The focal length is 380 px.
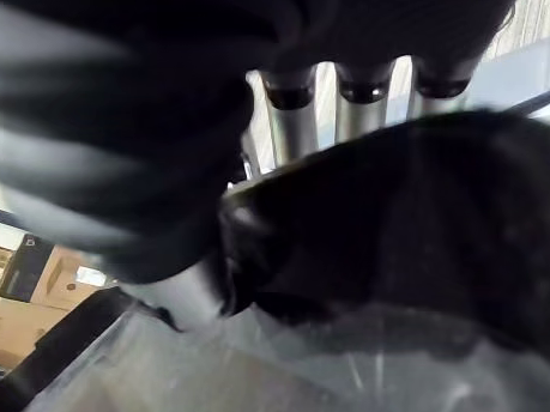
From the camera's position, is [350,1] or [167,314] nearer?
[350,1]

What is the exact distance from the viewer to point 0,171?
0.079m

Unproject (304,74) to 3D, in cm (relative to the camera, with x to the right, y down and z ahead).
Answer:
(1.1, -4.7, 13.9)

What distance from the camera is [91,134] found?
7.3cm

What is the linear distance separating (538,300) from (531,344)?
1.8cm

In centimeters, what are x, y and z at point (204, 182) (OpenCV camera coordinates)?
(-1.7, -0.6, 9.4)

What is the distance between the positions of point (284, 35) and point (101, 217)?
5.7cm

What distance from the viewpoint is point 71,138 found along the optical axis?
7.3cm

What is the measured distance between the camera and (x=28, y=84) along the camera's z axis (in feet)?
0.216

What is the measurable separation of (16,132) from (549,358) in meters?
0.178

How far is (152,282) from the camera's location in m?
0.113

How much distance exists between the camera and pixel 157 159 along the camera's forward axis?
0.081 m

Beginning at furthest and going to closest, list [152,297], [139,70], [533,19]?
[533,19], [152,297], [139,70]

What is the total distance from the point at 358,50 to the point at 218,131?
45mm

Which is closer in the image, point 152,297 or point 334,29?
point 334,29

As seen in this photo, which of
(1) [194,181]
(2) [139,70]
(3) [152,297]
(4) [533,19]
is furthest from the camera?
(4) [533,19]

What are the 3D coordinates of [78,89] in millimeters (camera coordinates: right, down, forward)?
(-33, -20, 67)

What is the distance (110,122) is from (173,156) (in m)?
0.014

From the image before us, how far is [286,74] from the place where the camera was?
130mm

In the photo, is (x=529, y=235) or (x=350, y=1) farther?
(x=529, y=235)

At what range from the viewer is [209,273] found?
0.123m

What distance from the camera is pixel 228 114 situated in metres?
0.086
